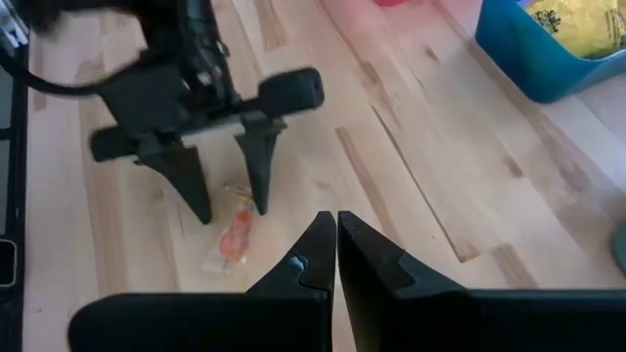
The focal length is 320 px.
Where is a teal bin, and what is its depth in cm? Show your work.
Pixel: (551, 73)
Opposite edges: (478, 29), (595, 82)
Apparent size = √((595 - 478)² + (82 - 29)²) = 128 px
True size ≈ 11.2 cm
Depth = focal length · true size / apparent size = 320 · 11.2 / 128 = 28.0 cm
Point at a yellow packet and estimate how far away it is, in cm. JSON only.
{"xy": [583, 22], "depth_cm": 25.0}
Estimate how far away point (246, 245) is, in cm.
27.5
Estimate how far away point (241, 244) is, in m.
0.276
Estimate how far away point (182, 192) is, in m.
0.264
